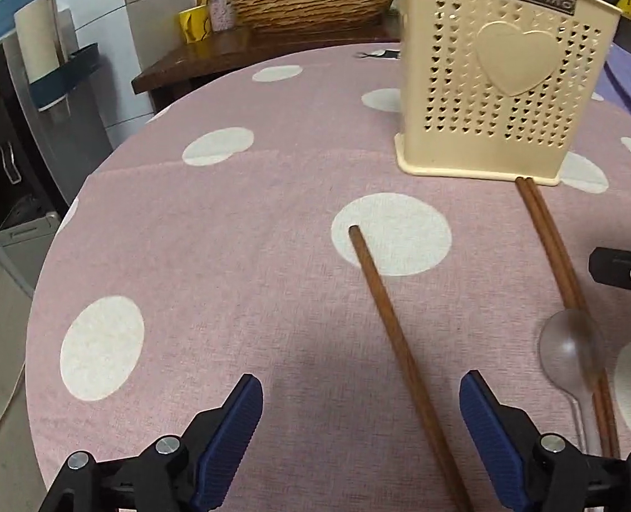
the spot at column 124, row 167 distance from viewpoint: 0.30 metres
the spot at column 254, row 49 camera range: 0.58 metres
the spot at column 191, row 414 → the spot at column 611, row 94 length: 0.84 metres
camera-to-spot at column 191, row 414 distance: 0.14 metres
